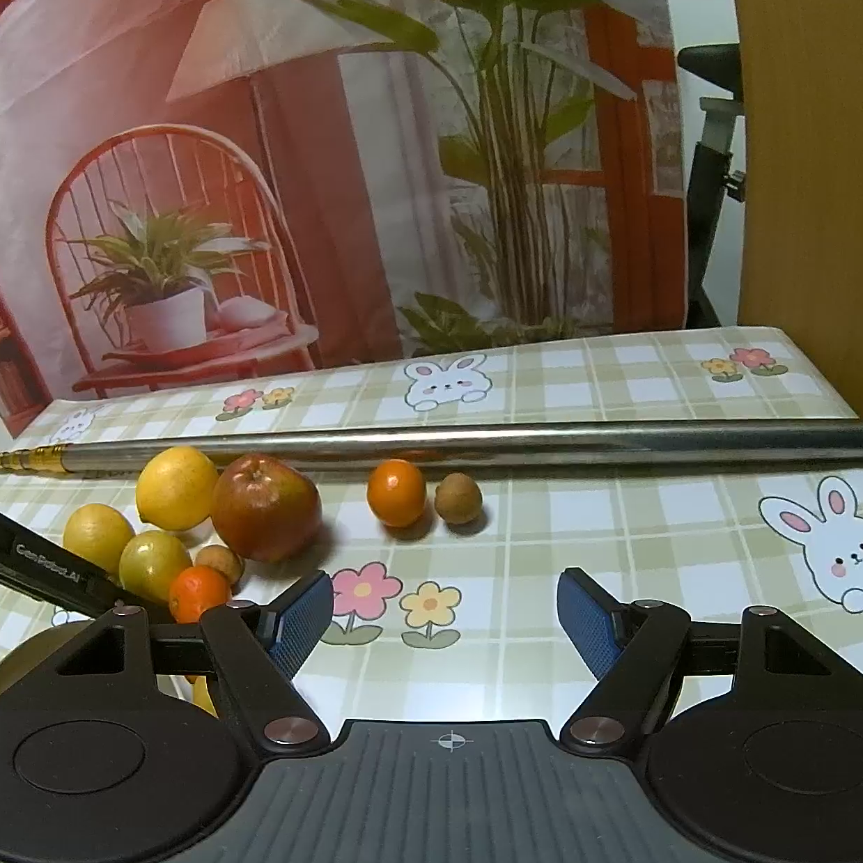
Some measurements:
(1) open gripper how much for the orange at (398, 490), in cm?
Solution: 3.5 cm.
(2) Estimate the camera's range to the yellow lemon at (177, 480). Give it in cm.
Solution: 31.3 cm.
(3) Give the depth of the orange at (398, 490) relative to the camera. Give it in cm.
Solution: 29.4 cm.
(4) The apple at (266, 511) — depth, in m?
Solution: 0.274 m.
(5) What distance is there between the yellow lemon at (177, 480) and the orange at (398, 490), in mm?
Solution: 153 mm.
